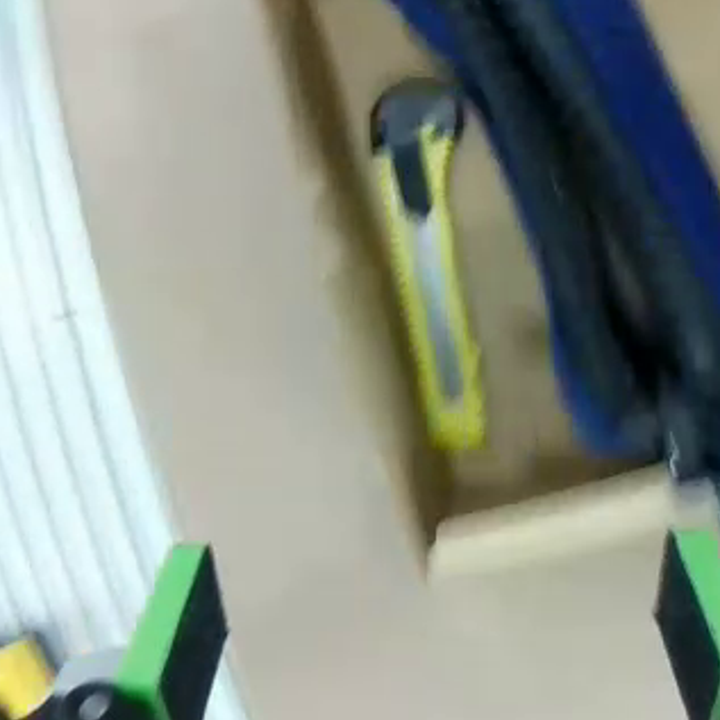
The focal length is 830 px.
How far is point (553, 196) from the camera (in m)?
0.228
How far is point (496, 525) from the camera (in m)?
0.246
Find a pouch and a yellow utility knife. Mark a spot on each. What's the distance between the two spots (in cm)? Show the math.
Pouch: at (598, 171), depth: about 21.8 cm
Yellow utility knife: at (434, 294), depth: about 32.6 cm
Gap in the image plane: about 5.3 cm
Depth gap = 32.6 - 21.8 = 10.8 cm
Distance = sqrt(gap in the image plane^2 + depth gap^2) = sqrt(5.3^2 + 10.8^2) = 12.0 cm
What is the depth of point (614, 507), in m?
0.240
